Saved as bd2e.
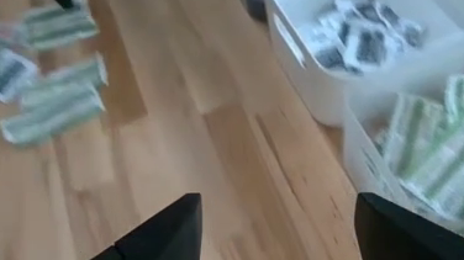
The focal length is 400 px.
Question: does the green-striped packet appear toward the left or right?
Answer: Left

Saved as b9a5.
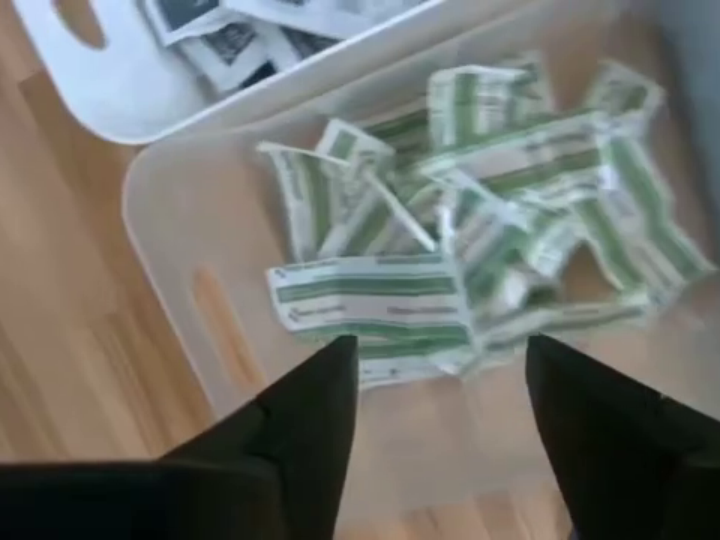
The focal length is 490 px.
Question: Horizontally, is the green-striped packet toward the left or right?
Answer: Right

